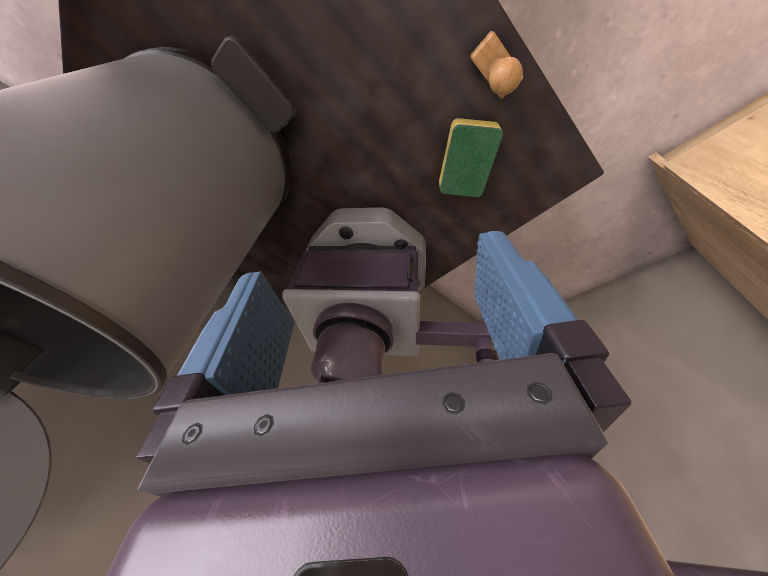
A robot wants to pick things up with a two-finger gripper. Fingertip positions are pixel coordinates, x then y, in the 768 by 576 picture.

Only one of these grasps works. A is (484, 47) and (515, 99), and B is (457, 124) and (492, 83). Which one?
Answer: A

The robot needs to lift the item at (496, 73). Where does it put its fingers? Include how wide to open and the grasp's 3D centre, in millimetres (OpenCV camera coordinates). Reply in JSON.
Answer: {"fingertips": [[482, 95], [523, 46]], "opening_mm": 52, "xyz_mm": [127, -232, 296]}

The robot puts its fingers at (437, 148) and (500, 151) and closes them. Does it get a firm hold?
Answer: Yes

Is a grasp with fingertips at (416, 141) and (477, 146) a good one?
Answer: No

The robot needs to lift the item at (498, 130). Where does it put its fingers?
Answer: [[437, 153], [496, 159]]

